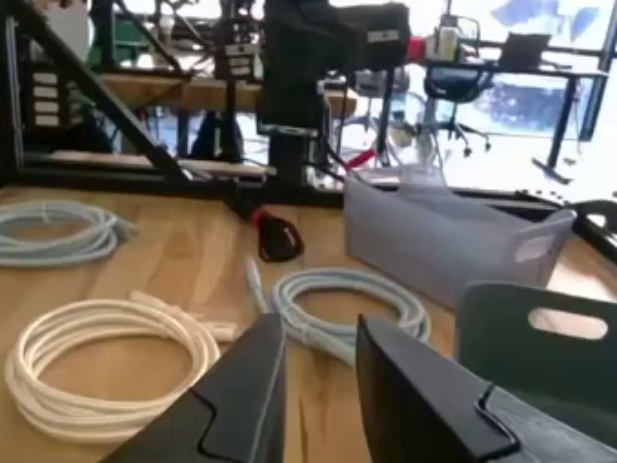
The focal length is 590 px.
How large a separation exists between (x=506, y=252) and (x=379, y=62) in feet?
0.731

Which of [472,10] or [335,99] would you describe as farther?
[472,10]

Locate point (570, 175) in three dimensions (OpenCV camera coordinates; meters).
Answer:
(1.734, -0.367, 4.030)

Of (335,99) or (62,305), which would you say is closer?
(62,305)

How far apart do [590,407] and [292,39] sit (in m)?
0.402

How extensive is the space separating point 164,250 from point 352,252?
0.625ft

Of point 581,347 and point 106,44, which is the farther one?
point 106,44

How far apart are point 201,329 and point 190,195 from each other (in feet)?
1.175

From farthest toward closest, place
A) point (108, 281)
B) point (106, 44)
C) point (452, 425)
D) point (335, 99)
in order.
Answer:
point (106, 44) > point (335, 99) > point (108, 281) > point (452, 425)

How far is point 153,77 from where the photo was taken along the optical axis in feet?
6.136

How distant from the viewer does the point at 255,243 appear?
24.91 inches

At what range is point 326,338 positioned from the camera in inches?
17.28

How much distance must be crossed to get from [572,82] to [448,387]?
4.736m

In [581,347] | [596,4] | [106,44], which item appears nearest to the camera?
[581,347]

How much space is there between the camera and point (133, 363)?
403 millimetres

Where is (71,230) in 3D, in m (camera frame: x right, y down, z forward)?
(-0.250, -0.001, 0.613)

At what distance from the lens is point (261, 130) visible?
2.441 ft

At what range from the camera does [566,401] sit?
0.397 m

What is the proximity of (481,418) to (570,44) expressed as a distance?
4855mm

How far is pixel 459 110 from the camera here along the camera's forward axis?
445.9cm

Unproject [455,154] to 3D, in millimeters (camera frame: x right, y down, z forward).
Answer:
(1032, -543, 4254)

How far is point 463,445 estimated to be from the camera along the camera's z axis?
0.220 feet

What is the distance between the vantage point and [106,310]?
443 mm
